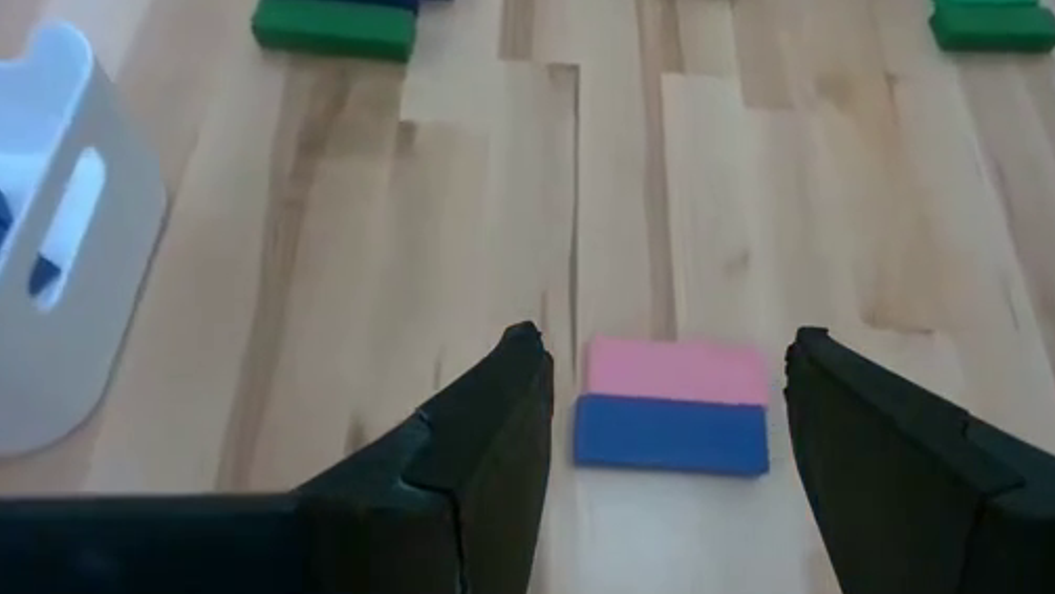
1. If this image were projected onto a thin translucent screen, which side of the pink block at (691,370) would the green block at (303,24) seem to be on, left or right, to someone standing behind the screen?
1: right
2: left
1
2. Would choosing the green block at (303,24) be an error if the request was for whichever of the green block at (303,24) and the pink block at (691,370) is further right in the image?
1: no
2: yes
2
